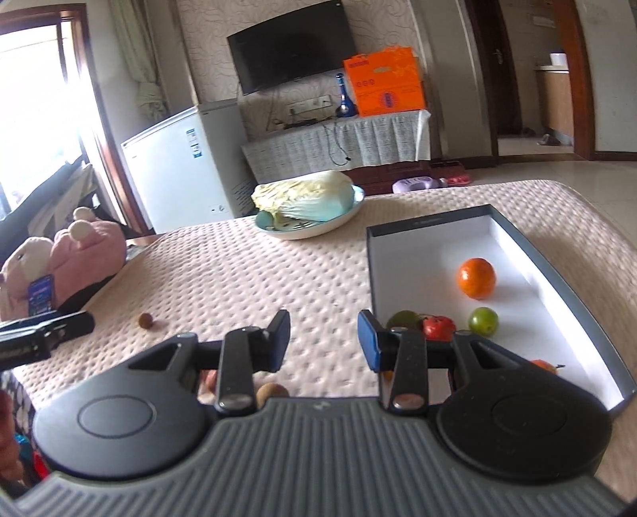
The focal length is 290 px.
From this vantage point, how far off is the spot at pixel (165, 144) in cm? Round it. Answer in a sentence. Its depth is about 176 centimeters.
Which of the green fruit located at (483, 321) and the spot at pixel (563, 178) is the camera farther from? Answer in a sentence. The spot at pixel (563, 178) lies farther out.
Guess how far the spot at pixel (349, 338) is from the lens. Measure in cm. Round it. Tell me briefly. Roughly 27 centimeters from the viewpoint.
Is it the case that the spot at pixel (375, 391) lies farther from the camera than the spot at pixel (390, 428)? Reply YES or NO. YES
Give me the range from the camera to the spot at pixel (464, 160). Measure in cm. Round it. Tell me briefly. About 195 centimeters from the camera.
